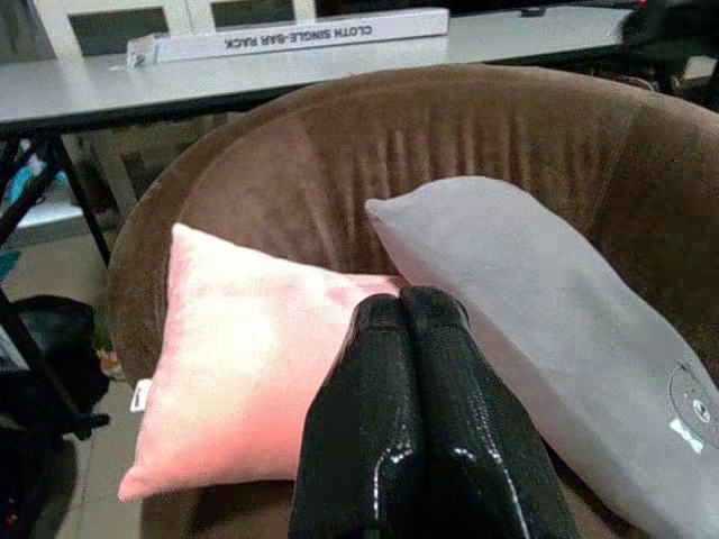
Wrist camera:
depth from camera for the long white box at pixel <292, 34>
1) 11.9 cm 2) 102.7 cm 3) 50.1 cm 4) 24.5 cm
2
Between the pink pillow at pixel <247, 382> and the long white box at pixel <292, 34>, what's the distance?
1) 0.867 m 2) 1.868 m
1
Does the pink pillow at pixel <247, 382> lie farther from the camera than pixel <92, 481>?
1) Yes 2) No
2
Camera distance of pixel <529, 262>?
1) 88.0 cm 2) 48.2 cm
2
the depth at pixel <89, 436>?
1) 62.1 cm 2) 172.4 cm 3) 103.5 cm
3
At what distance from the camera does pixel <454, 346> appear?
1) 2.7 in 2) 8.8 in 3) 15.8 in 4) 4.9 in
1
